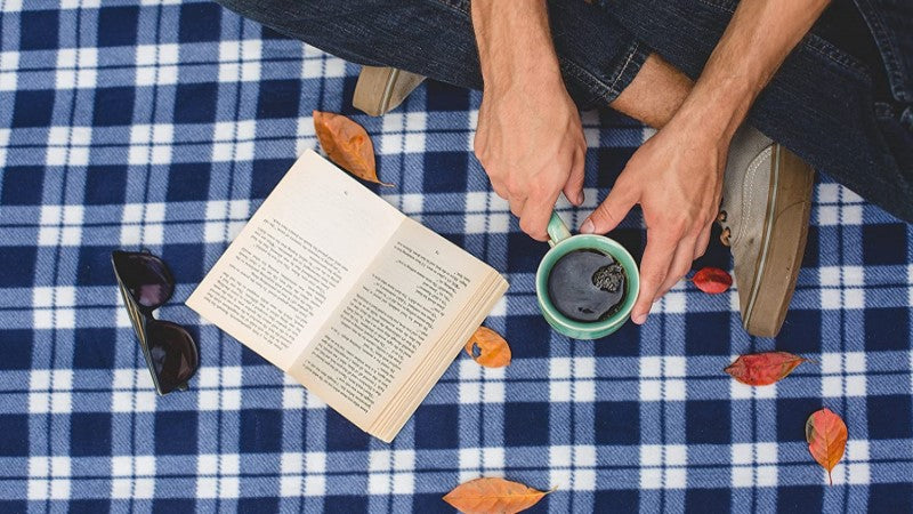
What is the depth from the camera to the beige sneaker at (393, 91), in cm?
164.0
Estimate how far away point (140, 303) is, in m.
1.632
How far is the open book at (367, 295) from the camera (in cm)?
162.9
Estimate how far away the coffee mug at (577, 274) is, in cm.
153.3
